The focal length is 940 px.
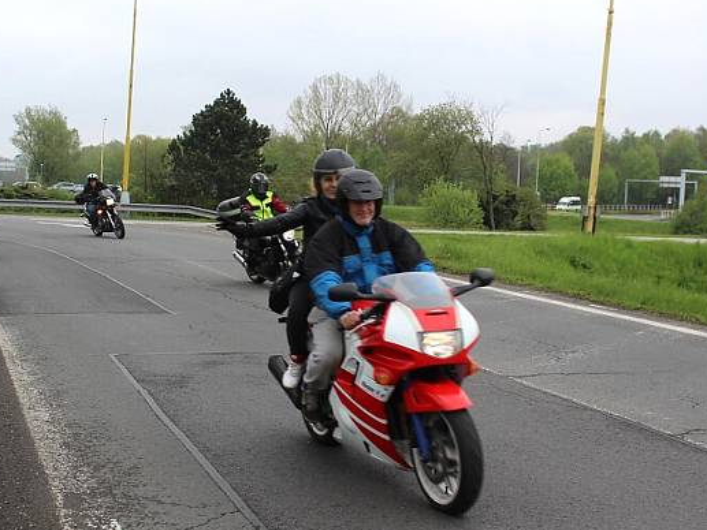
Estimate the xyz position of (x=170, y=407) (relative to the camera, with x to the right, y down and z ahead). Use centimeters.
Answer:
(-133, 104, 676)

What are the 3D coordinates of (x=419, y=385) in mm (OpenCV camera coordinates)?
(318, 589, 4583)

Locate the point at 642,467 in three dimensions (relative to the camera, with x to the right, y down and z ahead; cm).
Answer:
(172, 121, 568)

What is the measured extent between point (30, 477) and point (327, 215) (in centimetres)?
247

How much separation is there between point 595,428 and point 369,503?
2393 mm

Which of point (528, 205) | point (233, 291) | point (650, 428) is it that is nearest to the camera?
point (650, 428)

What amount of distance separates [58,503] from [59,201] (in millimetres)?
35511

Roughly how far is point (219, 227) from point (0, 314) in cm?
408

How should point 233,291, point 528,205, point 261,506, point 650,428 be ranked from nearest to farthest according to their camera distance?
point 261,506, point 650,428, point 233,291, point 528,205

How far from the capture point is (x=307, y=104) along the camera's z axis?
3017 inches

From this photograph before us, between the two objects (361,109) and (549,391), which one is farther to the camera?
(361,109)

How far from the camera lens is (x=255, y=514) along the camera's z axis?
182 inches

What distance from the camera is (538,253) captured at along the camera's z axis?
86.8 ft

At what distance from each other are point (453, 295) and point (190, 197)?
44233 millimetres

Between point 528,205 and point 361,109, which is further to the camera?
point 361,109

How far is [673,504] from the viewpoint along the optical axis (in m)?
4.99

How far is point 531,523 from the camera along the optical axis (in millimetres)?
4606

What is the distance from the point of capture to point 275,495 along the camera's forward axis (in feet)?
16.2

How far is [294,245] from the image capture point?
1432 cm

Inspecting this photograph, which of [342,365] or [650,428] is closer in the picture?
[342,365]

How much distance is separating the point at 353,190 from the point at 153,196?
46277mm

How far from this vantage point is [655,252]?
30.5 m

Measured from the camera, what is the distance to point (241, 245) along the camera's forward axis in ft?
49.0
